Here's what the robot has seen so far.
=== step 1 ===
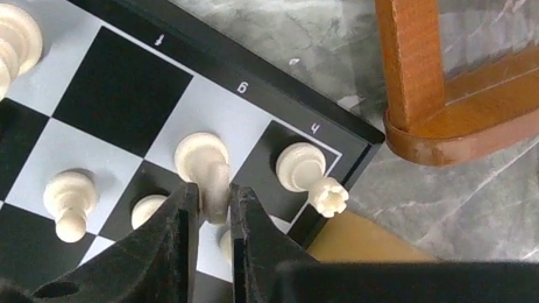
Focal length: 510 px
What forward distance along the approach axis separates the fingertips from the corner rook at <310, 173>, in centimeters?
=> 1.8 centimeters
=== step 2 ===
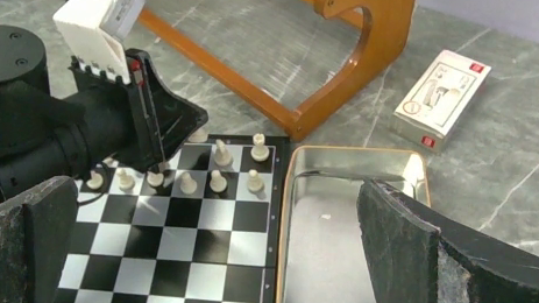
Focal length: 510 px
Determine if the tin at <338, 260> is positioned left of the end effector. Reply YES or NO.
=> NO
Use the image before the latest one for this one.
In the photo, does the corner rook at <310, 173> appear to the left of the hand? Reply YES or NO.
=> NO
